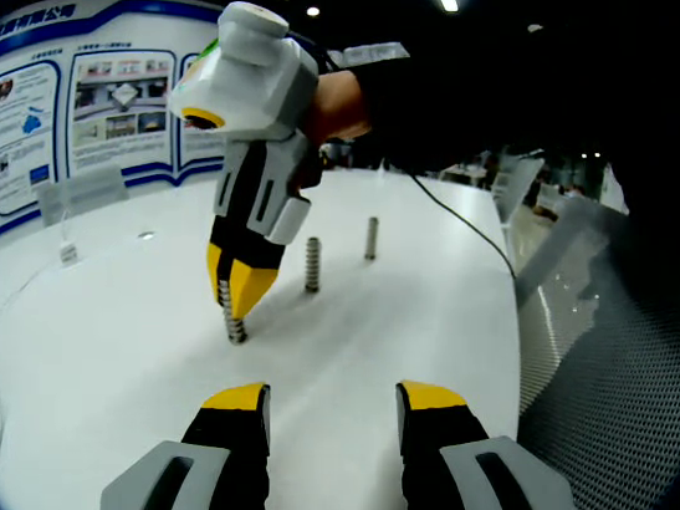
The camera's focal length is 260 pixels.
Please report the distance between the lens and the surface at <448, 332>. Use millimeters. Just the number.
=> 225
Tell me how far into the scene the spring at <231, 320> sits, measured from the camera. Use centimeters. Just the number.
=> 18.4
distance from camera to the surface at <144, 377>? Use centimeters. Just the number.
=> 14.1
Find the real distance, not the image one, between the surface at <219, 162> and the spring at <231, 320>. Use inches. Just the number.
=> 99.2
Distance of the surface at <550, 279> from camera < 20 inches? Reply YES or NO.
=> YES
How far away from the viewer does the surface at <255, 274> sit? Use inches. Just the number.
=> 6.3
